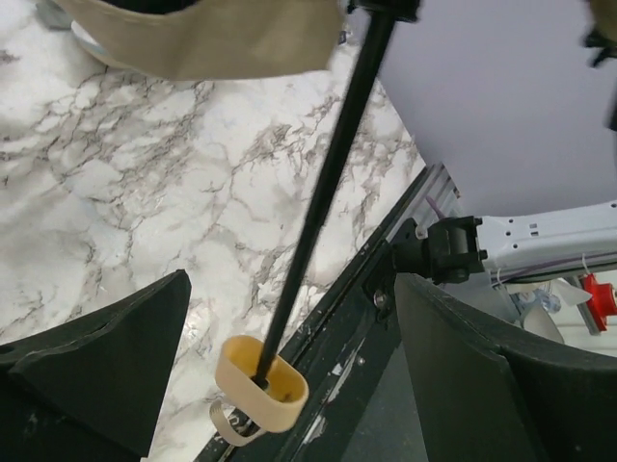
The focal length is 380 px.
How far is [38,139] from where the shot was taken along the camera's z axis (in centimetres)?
31.8

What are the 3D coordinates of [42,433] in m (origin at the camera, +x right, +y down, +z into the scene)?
(-0.047, 0.035, 0.066)

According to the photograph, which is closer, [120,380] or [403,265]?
[120,380]

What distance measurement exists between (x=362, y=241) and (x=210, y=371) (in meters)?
0.303

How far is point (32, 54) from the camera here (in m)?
0.331

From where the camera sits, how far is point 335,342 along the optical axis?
0.496 m

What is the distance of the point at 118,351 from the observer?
0.092 metres

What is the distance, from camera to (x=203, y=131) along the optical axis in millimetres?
433

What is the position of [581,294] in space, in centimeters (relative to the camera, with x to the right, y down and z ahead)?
(59.0, 12.7, 81.4)

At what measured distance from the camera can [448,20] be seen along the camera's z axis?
0.648 m

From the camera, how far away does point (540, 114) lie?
65.7cm

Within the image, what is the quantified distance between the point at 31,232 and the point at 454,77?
0.692 meters

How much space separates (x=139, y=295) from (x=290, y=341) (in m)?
0.351

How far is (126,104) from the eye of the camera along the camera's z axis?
1.242ft

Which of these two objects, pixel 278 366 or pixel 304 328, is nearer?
pixel 278 366

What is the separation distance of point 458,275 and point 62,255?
0.455 meters

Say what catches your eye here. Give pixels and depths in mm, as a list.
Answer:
- handle (260,383): 194 mm
- shaft (328,182): 131 mm

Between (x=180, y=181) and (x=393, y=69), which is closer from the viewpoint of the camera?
(x=180, y=181)
